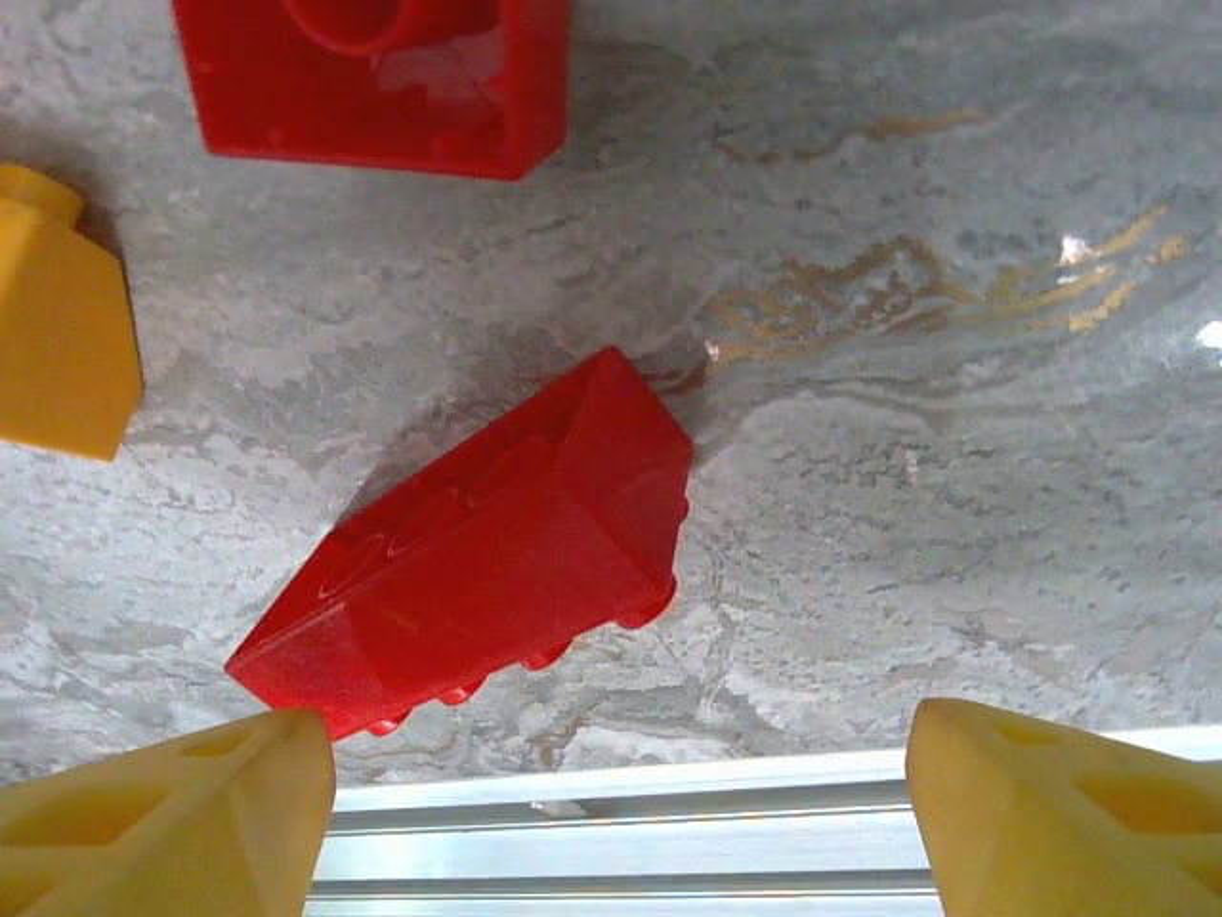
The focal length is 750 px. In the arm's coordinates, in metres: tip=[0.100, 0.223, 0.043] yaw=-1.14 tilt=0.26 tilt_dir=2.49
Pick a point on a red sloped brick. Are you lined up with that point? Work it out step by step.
Red sloped brick: at (478, 554)
Where the gripper would land: (665, 572)
Gap right in the picture: about -0.017 m
Gap up in the picture: about 0.026 m
Picture right, in the arm's axes = (cos(yaw), sin(yaw)) = (cos(-1.14), sin(-1.14)) = (0.418, -0.909)
Picture up, in the arm's axes = (-sin(yaw), cos(yaw)) = (0.909, 0.418)
Move = gap right * picture right + gap up * picture up = -0.017 * (0.418, -0.909) + 0.026 * (0.909, 0.418) = (0.017, 0.026) m
Target = tip + move = (0.100, 0.223) + (0.017, 0.026) = (0.117, 0.249) m
Length of the move = sqrt(0.017^2 + 0.026^2) = 0.031 m
Lined up (within 0.02 m)? 0.031 >= 0.02, so no
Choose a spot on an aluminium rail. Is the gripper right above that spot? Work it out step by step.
Aluminium rail: at (631, 831)
Where the gripper would land: (665, 572)
Gap right in the picture: about -0.007 m
Gap up in the picture: about -0.074 m
Picture right, in the arm's axes = (cos(yaw), sin(yaw)) = (cos(-1.14), sin(-1.14)) = (0.418, -0.909)
Picture up, in the arm's axes = (-sin(yaw), cos(yaw)) = (0.909, 0.418)
Move = gap right * picture right + gap up * picture up = -0.007 * (0.418, -0.909) + (-0.074) * (0.909, 0.418) = (-0.070, -0.025) m
Target = tip + move = (0.100, 0.223) + (-0.070, -0.025) = (0.030, 0.198) m
Length of the move = sqrt((-0.070)^2 + (-0.025)^2) = 0.074 m
Lined up (within 0.02 m)? 0.074 >= 0.02, so no
